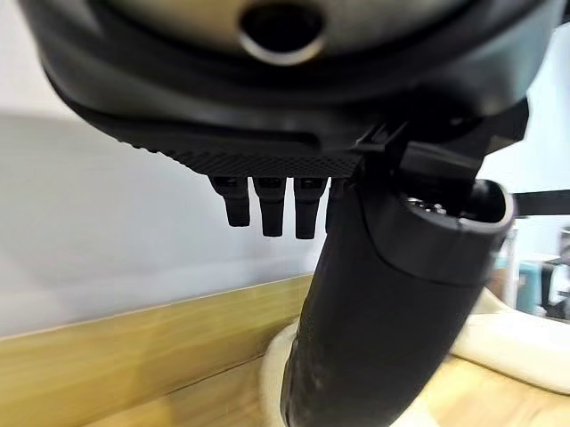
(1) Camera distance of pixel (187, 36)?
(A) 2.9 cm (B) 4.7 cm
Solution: (B)
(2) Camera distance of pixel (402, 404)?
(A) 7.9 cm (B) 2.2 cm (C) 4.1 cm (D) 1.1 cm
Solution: (A)
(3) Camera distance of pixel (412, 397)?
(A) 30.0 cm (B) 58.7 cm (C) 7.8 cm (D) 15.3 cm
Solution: (C)
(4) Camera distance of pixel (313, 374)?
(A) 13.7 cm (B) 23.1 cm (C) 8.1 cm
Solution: (C)
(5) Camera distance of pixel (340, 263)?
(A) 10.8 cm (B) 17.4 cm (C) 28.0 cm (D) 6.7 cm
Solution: (D)
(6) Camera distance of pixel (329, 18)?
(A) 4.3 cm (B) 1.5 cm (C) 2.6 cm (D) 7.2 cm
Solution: (A)
